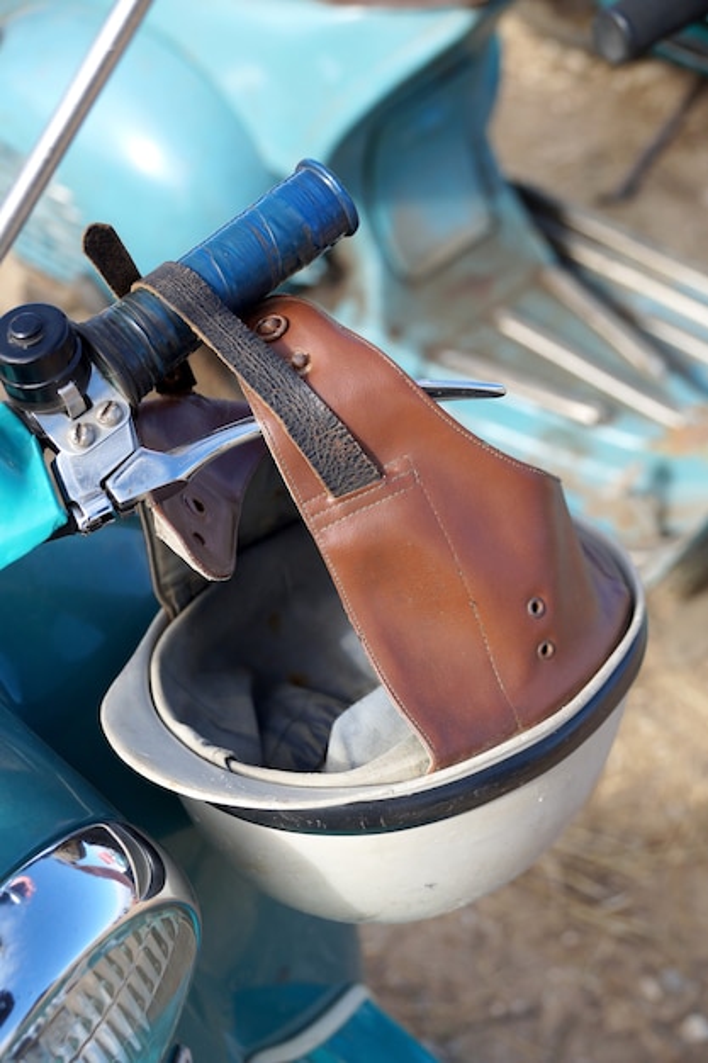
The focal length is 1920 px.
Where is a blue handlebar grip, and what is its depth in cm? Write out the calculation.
Pixel: (230, 275)
Opposite edges: (101, 367), (342, 187)
Apparent span = √((342 - 101)² + (367 - 187)²) = 301 px
Actual span ≈ 13.6 cm
Depth = focal length × actual span / apparent span = 1920 × 13.6 / 301 = 86.8 cm
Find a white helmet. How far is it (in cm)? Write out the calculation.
Pixel: (352, 737)
Opposite edges: (112, 686), (601, 768)
Apparent span = √((601 - 112)² + (768 - 686)²) = 496 px
Actual span ≈ 23.3 cm
Depth = focal length × actual span / apparent span = 1920 × 23.3 / 496 = 90.2 cm
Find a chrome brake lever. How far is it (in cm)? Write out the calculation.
Pixel: (236, 435)
Opposite edges: (104, 483), (501, 384)
Apparent span = √((501 - 104)² + (483 - 384)²) = 409 px
Actual span ≈ 17.7 cm
Depth = focal length × actual span / apparent span = 1920 × 17.7 / 409 = 83.1 cm
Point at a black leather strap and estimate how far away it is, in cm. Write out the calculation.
Pixel: (267, 379)
Opposite edges: (160, 267), (365, 484)
Apparent span = √((365 - 160)² + (484 - 267)²) = 299 px
Actual span ≈ 12.9 cm
Depth = focal length × actual span / apparent span = 1920 × 12.9 / 299 = 82.8 cm
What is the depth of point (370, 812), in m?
0.85
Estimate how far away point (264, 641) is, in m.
1.02
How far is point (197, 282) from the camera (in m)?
0.85
